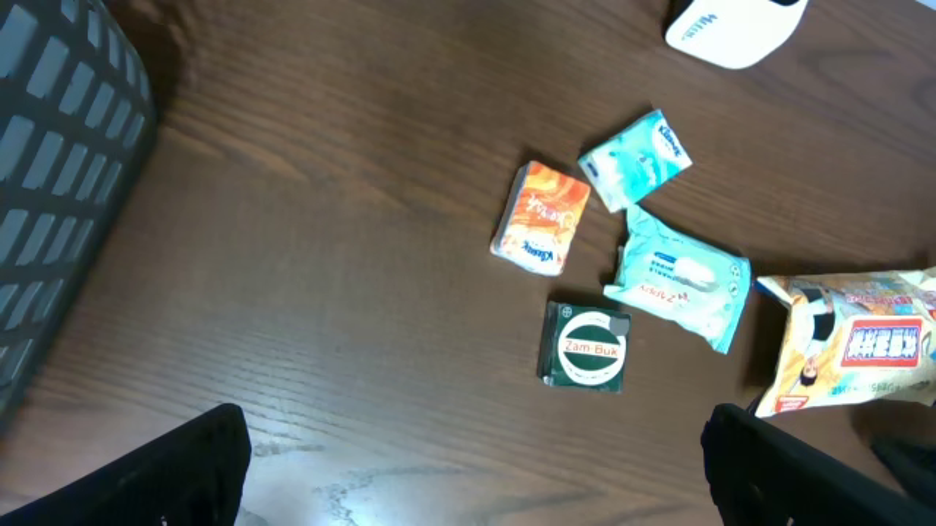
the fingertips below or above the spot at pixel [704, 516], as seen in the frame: above
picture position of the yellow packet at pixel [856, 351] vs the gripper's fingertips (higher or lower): higher
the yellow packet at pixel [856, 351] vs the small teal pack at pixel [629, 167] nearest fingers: small teal pack
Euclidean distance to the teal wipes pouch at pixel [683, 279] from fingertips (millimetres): 322
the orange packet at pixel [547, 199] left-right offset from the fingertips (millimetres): right by 56
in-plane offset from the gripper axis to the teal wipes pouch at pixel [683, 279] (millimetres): right by 165, down by 102
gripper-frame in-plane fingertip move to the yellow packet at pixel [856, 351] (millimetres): right by 318, down by 164
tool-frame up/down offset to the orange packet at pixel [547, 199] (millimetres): down by 39
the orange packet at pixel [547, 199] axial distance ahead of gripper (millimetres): 266
